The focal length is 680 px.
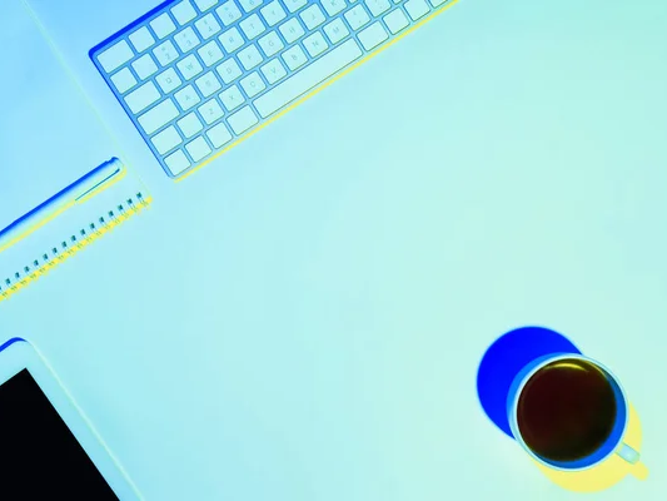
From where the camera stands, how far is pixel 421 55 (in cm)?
77

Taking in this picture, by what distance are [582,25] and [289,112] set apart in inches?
13.9

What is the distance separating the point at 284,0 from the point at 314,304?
0.34m

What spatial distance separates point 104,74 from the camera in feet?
2.40

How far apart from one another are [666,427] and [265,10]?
651 millimetres

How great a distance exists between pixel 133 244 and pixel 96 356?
0.43ft

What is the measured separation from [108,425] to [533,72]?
0.63 metres

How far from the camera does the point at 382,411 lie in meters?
0.77

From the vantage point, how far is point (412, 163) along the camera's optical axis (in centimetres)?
77

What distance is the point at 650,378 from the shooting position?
78 centimetres

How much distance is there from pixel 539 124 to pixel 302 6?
30 centimetres

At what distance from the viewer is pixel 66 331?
2.44 feet

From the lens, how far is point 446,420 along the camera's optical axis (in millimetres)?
770

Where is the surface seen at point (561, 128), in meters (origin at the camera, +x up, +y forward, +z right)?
(0.14, 0.79, 0.26)

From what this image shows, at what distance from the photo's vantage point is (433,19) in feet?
2.52

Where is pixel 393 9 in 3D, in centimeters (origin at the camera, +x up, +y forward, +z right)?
(27, 75, 7)

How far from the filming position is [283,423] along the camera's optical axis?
30.1 inches

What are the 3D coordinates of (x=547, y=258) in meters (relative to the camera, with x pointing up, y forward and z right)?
(-0.01, 0.78, 0.24)
